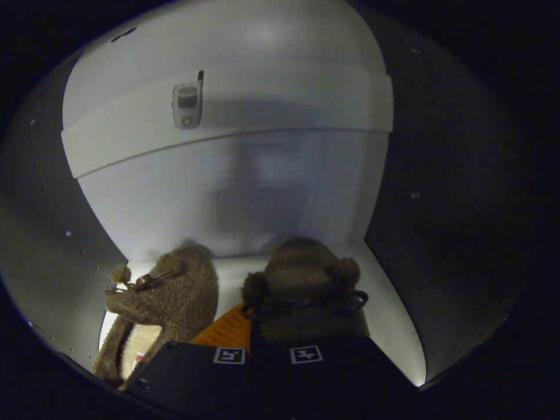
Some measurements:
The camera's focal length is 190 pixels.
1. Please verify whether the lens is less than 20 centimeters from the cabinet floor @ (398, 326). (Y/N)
Y
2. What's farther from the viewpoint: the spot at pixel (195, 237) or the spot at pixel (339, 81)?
The spot at pixel (195, 237)
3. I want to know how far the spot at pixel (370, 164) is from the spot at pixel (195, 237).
19.3 centimeters
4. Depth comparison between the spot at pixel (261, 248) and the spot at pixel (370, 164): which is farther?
The spot at pixel (261, 248)
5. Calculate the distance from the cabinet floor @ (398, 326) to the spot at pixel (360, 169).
16.7 centimeters
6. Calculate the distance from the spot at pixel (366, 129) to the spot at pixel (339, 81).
5.3 centimeters
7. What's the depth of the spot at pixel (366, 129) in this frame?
13.9 centimeters
